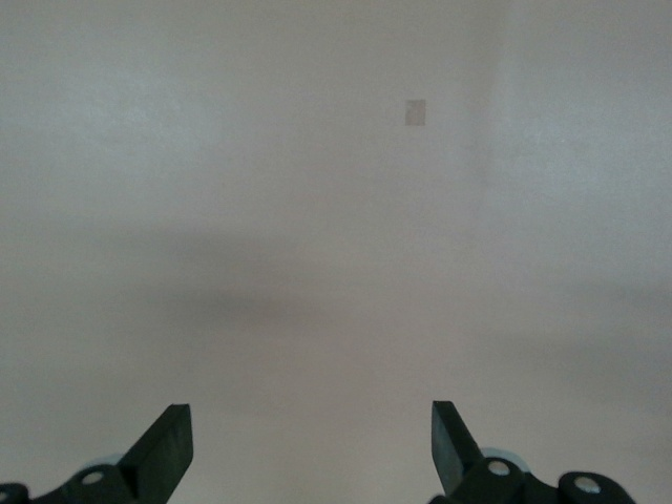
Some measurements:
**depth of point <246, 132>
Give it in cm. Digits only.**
50.0

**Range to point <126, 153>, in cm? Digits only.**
51.7

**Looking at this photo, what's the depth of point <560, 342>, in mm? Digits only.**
509

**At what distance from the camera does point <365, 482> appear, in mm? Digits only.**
562

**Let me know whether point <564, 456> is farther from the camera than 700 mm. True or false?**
false

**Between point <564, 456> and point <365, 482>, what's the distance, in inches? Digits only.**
10.5

